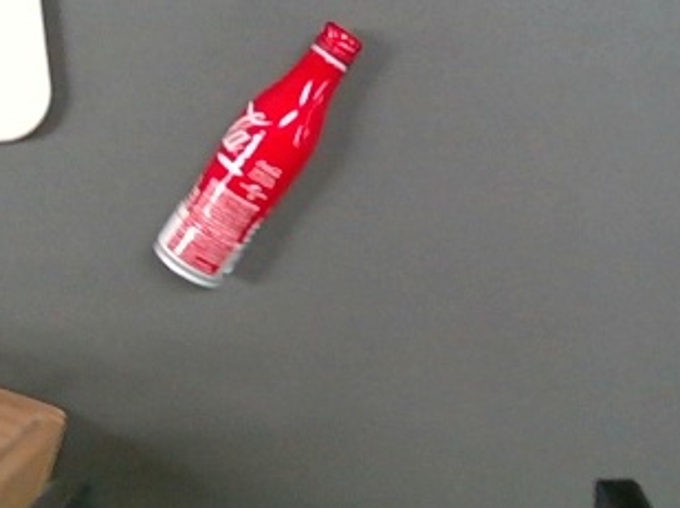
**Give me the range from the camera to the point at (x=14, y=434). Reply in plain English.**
The distance from the camera to the point at (x=14, y=434) is 57.4 centimeters.

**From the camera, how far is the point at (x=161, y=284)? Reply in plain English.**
The picture puts the point at (x=161, y=284) at a depth of 60.0 centimeters.

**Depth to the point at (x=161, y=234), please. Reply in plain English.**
The depth of the point at (x=161, y=234) is 55.4 centimeters.

